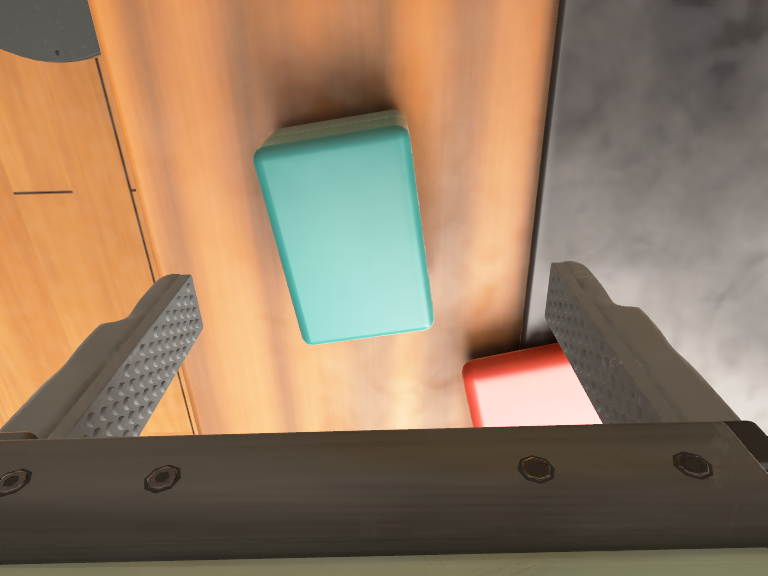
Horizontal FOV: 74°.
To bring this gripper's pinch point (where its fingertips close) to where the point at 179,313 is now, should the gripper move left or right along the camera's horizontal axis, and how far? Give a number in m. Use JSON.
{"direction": "left", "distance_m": 0.056}

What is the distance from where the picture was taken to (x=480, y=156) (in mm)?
273

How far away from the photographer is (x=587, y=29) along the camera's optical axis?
9.28 inches

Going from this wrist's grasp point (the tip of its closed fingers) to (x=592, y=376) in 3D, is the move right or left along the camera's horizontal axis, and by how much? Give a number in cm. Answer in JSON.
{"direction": "right", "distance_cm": 5.5}

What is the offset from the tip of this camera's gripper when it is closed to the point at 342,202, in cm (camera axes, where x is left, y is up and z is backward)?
(1.5, 4.1, -6.6)

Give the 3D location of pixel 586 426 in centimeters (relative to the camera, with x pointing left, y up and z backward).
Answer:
(-3.0, -2.0, -7.6)

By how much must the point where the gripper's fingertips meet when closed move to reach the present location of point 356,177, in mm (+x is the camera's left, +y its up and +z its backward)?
(8, 51, -60)

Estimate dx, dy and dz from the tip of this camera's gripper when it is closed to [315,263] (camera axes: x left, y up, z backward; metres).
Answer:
(0.029, 0.014, -0.079)

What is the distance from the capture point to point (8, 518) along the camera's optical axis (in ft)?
0.21

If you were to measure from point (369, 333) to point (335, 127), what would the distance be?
101 mm

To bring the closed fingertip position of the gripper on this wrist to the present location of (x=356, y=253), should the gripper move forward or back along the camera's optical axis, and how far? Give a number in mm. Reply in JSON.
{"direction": "forward", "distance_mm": 77}

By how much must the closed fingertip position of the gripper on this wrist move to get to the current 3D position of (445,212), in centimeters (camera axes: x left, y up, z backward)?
(-3.8, 4.5, -12.3)

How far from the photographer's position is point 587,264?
291 millimetres

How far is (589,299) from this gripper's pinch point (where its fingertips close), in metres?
0.07

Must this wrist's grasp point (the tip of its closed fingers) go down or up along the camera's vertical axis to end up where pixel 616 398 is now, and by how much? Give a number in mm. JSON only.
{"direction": "down", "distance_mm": 22}

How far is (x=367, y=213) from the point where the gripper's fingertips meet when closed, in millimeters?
77

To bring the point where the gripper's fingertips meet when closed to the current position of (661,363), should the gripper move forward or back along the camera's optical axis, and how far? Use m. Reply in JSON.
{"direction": "back", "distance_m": 0.055}

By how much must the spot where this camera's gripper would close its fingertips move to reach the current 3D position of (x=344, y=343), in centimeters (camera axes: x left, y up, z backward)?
(2.1, -3.3, -16.4)

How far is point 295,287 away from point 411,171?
0.08 metres

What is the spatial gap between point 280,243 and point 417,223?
6.4 cm
